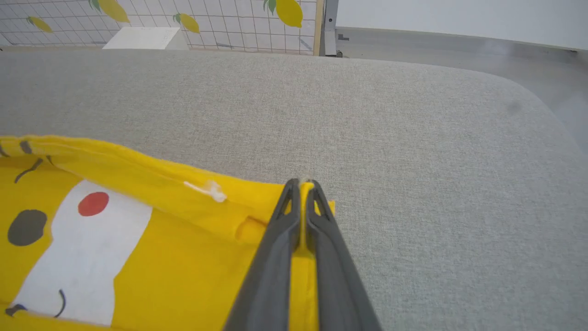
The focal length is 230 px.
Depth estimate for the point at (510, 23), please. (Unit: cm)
About 79.6 cm.
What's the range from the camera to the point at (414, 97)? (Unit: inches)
About 10.2 in.
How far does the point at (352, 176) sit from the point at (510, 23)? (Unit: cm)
About 109.9 cm.
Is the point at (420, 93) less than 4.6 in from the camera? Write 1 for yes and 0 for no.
0
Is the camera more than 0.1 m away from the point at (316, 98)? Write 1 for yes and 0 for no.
1
